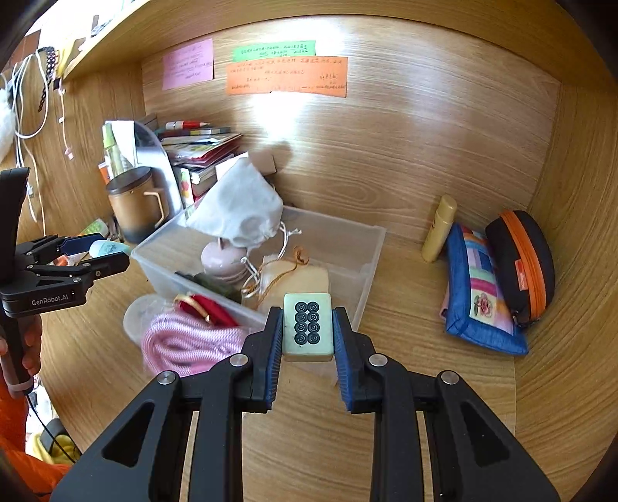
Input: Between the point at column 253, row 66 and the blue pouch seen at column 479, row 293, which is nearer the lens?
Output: The blue pouch seen at column 479, row 293.
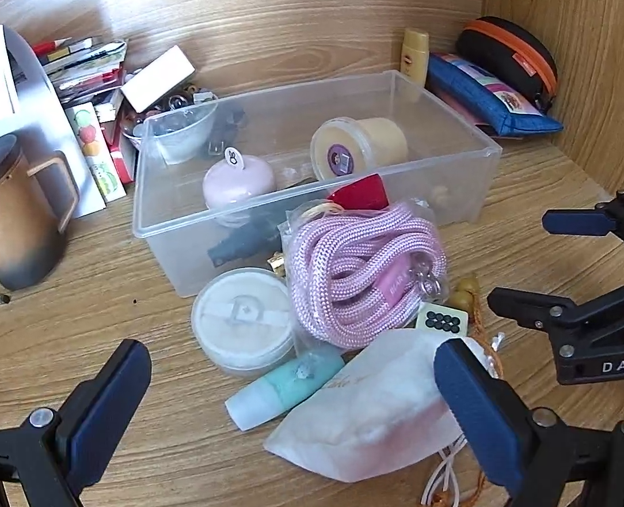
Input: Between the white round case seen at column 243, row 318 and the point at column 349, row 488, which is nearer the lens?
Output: The point at column 349, row 488.
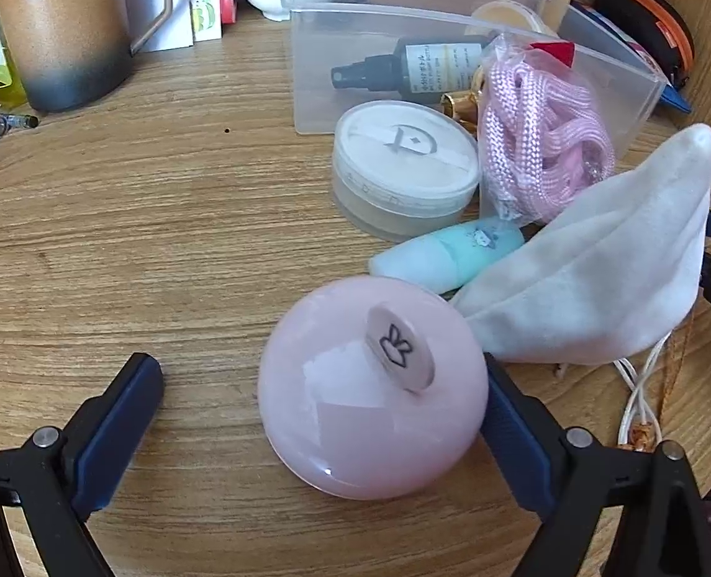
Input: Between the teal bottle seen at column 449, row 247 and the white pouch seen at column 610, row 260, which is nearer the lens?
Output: The white pouch.
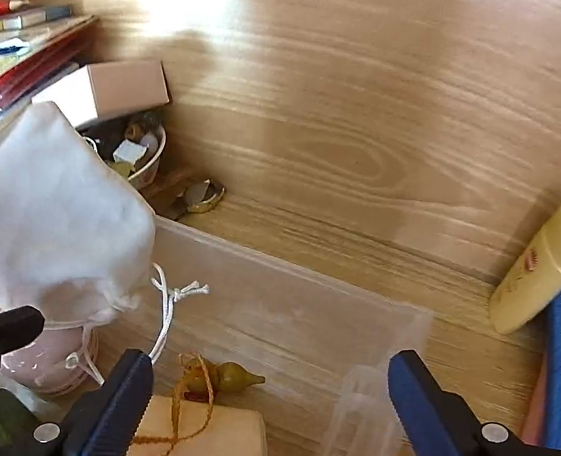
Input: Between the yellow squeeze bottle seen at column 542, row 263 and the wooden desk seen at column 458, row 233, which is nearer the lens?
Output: The yellow squeeze bottle.
